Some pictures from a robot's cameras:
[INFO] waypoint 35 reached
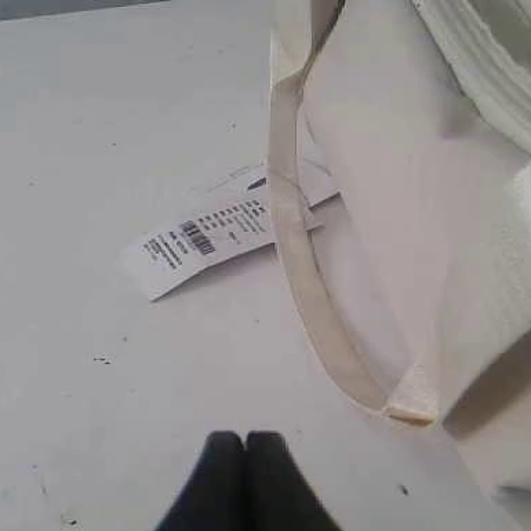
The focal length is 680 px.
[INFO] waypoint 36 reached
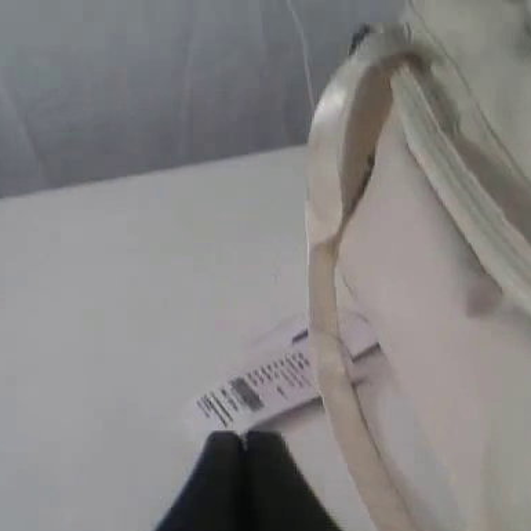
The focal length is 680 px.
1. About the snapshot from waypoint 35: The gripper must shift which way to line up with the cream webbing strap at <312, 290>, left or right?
Right
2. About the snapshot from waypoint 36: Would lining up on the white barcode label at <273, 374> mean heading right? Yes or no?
Yes
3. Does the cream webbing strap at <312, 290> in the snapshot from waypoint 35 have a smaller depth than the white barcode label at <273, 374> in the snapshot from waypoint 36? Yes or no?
Yes
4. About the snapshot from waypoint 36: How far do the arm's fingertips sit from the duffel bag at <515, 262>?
13.7 cm
